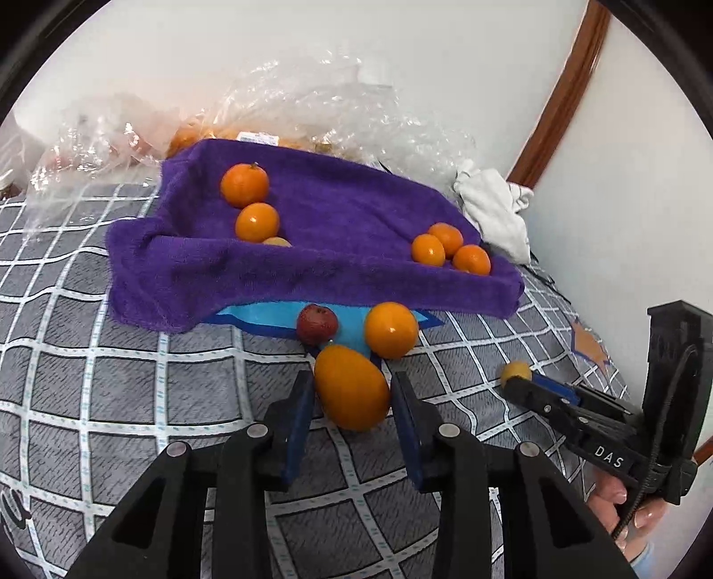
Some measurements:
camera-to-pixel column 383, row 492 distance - 10.8 centimetres
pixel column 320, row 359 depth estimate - 12.5 centimetres
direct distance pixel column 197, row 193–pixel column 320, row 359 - 17.9 centimetres
